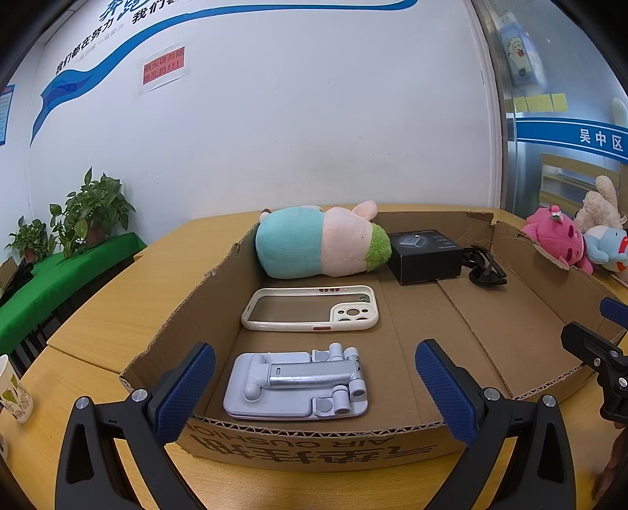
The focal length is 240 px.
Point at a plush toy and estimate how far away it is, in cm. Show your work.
Location: (302, 241)
Opposite edges: (256, 246), (387, 236)
Apparent span = √((387 - 256)² + (246 - 236)²) = 131 px
Physical span ≈ 17.5 cm
Depth = focal length · physical span / apparent span = 240 · 17.5 / 131 = 32.1 cm
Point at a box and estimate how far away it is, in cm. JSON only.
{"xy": [424, 255], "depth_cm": 29.7}
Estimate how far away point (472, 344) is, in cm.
19.7
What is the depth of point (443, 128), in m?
0.722
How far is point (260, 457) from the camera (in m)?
0.103
